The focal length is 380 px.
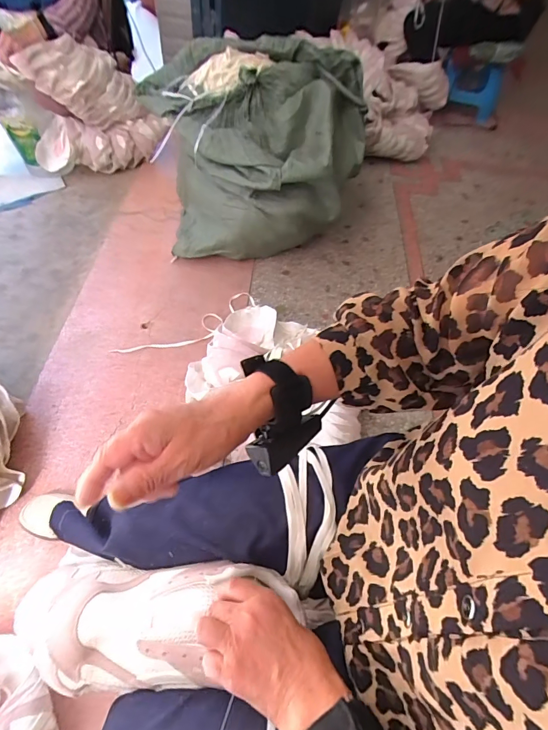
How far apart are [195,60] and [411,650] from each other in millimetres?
1455

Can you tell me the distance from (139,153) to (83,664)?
1625 mm

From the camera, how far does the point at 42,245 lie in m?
1.282

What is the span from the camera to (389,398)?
329 millimetres

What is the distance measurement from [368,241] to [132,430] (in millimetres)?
1362

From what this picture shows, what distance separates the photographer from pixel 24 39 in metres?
1.195

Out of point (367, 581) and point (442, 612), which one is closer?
point (442, 612)

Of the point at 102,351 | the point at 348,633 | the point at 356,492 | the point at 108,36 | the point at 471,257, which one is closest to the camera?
the point at 471,257

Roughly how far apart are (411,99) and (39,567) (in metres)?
2.314

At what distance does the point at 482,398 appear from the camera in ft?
0.764

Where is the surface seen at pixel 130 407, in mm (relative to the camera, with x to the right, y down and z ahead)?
(-365, 108, 967)

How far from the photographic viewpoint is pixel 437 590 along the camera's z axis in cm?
23.7

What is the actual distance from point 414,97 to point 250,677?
7.664ft

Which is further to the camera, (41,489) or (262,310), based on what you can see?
(262,310)

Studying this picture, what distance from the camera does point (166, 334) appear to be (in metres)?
1.089

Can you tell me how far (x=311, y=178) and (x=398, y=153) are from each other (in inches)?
37.12

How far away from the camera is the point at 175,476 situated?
26.3 centimetres

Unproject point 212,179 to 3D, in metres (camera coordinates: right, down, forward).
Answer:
(-0.177, -0.538, 1.099)

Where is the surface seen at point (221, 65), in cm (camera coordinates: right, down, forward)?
(-15.1, -86.3, 109.2)

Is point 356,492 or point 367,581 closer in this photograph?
point 367,581

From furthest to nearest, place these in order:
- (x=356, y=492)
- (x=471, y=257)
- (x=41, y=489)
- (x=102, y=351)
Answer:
1. (x=102, y=351)
2. (x=41, y=489)
3. (x=356, y=492)
4. (x=471, y=257)

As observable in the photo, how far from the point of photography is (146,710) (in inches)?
13.15

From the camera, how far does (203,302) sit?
1.151 m
